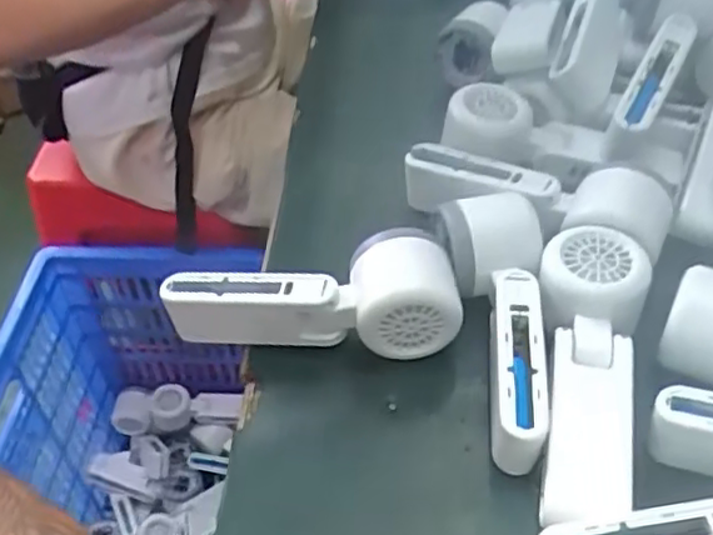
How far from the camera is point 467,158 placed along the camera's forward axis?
492 mm

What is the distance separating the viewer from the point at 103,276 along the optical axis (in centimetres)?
100.6

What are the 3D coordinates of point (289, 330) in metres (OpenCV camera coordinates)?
(-0.037, 0.035, 0.424)

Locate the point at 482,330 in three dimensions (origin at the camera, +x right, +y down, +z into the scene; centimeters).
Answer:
(7.2, 3.6, 43.6)

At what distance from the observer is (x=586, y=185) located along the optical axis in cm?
47.9

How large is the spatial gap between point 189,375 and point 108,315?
155mm

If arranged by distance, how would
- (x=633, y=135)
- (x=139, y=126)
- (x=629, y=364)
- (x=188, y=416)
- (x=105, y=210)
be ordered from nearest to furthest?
(x=629, y=364) < (x=633, y=135) < (x=139, y=126) < (x=105, y=210) < (x=188, y=416)

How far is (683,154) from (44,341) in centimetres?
80.6

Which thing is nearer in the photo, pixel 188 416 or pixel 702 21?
pixel 702 21

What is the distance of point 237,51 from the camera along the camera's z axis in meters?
0.870

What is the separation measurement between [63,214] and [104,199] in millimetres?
94

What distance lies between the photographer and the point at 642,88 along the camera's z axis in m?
0.489

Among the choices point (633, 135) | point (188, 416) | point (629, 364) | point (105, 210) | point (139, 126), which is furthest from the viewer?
point (188, 416)

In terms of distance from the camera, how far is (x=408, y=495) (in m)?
0.377

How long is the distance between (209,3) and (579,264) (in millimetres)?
568

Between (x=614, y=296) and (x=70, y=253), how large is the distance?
785 millimetres

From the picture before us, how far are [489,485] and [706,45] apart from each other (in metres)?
0.341

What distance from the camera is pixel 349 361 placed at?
42.7 centimetres

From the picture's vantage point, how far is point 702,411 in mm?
360

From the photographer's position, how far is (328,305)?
0.407 metres

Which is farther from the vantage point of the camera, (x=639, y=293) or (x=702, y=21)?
(x=702, y=21)

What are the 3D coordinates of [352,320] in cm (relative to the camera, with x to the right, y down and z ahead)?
(-0.2, 2.9, 41.8)

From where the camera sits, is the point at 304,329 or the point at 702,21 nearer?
the point at 304,329
